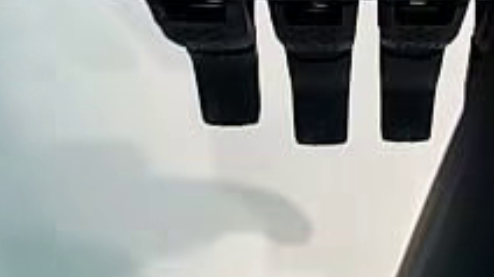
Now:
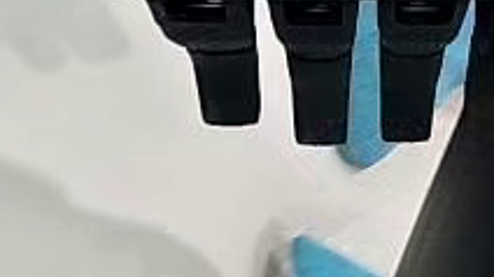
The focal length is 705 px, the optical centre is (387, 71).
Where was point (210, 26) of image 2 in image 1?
on the gripper
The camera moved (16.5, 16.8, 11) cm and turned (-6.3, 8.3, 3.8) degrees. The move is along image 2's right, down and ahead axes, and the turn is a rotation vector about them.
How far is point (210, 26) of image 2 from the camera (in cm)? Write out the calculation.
Match in image 1: it moves with the camera, so can't triangulate
Estimated depth ~ 13.3 cm
